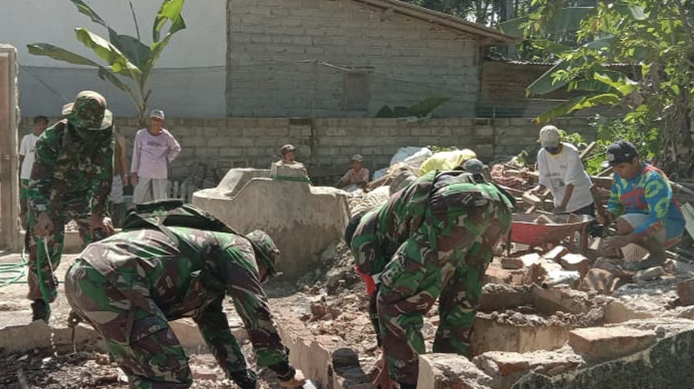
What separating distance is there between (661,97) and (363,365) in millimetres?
3616

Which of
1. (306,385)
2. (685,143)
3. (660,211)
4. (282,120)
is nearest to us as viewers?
(306,385)

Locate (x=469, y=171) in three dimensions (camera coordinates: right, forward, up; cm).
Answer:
(65, 400, 12)

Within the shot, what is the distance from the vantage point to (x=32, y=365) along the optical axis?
467 centimetres

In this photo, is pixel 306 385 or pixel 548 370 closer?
pixel 548 370

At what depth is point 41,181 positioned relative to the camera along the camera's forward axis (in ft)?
17.2

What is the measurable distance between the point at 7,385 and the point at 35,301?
0.98m

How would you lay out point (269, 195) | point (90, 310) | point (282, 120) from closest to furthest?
point (90, 310)
point (269, 195)
point (282, 120)

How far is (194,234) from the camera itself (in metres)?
3.34

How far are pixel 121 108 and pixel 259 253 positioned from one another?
10574 mm

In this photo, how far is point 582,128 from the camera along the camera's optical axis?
13.2 meters

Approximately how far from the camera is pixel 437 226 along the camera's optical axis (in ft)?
11.9

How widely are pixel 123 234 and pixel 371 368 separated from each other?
4.87 ft

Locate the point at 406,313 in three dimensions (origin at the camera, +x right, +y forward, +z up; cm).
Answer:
(29, 364, -57)

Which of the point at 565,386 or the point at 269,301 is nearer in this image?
the point at 565,386

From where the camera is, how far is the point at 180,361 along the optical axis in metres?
3.13

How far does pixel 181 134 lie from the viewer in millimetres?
12128

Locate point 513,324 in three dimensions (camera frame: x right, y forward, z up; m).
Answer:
(1.05, 4.74, -0.82)

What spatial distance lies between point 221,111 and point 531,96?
627 centimetres

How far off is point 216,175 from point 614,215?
7.29 m

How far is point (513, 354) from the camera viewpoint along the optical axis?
325 cm

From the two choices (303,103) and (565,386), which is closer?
(565,386)

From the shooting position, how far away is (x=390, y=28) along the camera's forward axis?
14.5 metres
